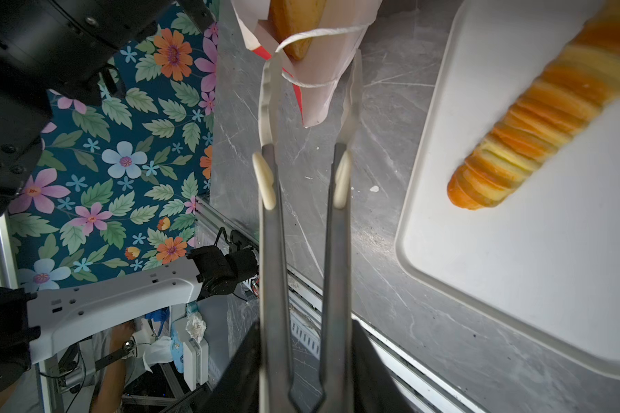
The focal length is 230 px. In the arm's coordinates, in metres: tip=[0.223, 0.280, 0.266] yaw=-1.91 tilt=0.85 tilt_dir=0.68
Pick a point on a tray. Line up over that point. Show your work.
Tray: pixel (522, 258)
Spot straight below the gripper: (448, 234)
Gap right in the image ≈ 0.065 m
Gap up in the image ≈ -0.015 m
Image right, in the arm's axes = (cos(yaw), sin(yaw)) = (cos(-1.91), sin(-1.91)) = (-0.333, -0.943)
Image up, in the arm's axes = (-sin(yaw), cos(yaw)) = (0.943, -0.333)
Move = gap right × image right + gap up × image up = 0.065 × (-0.333, -0.943) + (-0.015) × (0.943, -0.333) = (-0.036, -0.056) m
Goal = tip + move = (0.223, 0.280) + (-0.036, -0.056) = (0.187, 0.224) m
Length of the move = √((-0.036)² + (-0.056)²) = 0.067 m
Lined up already (within 0.02 m)? 0.067 ≥ 0.02, so no
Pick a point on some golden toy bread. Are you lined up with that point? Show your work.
Golden toy bread: pixel (566, 98)
Spot straight below the gripper: (448, 234)
Gap right in the image ≈ 0.085 m
Gap up in the image ≈ 0.119 m
Image right, in the arm's axes = (cos(yaw), sin(yaw)) = (cos(-1.91), sin(-1.91)) = (-0.333, -0.943)
Image up, in the arm's axes = (-sin(yaw), cos(yaw)) = (0.943, -0.333)
Move = gap right × image right + gap up × image up = 0.085 × (-0.333, -0.943) + 0.119 × (0.943, -0.333) = (0.084, -0.120) m
Goal = tip + move = (0.223, 0.280) + (0.084, -0.120) = (0.307, 0.160) m
Length of the move = √(0.084² + (-0.120)²) = 0.146 m
Lined up (within 0.02 m)? 0.146 ≥ 0.02, so no
